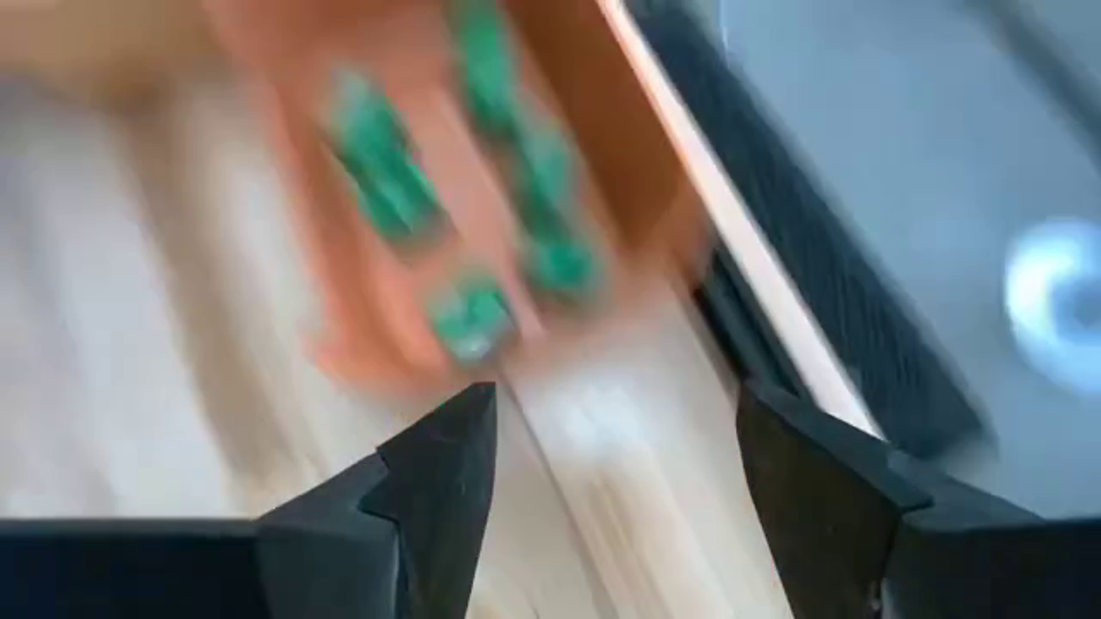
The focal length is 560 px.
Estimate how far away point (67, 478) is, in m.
0.23
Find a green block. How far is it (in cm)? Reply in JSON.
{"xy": [472, 315], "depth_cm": 24.5}
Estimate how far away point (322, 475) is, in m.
0.24
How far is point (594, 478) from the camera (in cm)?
24.3
